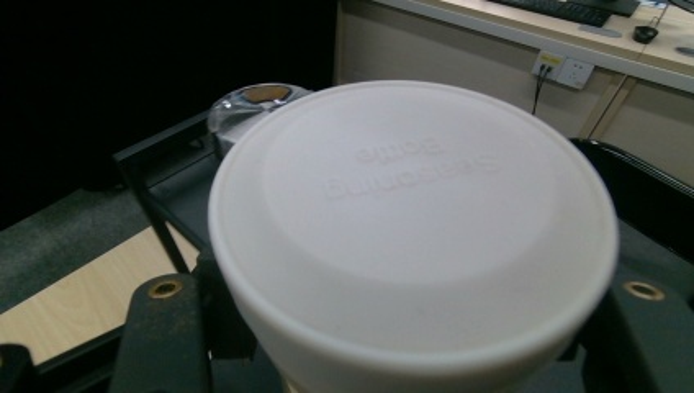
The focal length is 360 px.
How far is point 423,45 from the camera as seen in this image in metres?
1.517

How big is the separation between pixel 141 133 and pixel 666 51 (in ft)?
5.685

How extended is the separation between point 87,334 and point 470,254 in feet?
1.878

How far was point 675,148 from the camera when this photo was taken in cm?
120.4

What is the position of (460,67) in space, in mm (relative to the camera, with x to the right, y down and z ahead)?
(485, -545, 1488)

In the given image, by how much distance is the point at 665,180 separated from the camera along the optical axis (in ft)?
2.152

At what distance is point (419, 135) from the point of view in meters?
0.087

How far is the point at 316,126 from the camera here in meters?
0.090

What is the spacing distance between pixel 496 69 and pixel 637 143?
56.4cm

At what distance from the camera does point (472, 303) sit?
5.9cm

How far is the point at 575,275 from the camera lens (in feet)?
0.206

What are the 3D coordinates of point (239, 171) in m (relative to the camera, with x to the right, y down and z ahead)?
(-0.024, -0.006, 0.081)

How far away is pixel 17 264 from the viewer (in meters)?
1.221

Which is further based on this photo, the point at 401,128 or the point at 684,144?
the point at 684,144

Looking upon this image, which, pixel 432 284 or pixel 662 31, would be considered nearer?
pixel 432 284

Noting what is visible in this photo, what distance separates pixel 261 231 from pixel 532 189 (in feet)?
0.189

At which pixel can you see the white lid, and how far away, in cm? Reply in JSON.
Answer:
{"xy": [413, 221], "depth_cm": 7.1}

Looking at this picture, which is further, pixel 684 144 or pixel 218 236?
pixel 684 144
